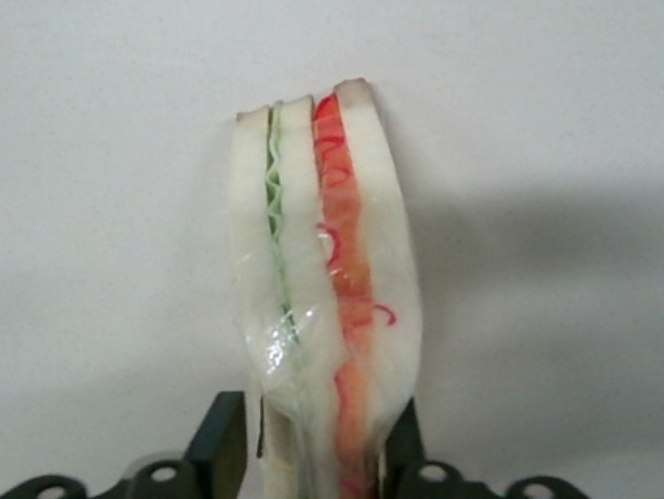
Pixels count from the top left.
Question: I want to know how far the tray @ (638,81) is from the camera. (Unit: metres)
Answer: about 0.194 m

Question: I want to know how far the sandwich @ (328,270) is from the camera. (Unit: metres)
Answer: about 0.156 m

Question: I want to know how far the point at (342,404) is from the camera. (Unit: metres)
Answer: about 0.141 m

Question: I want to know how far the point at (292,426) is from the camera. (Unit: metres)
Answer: about 0.144 m

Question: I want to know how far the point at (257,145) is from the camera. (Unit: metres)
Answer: about 0.188 m

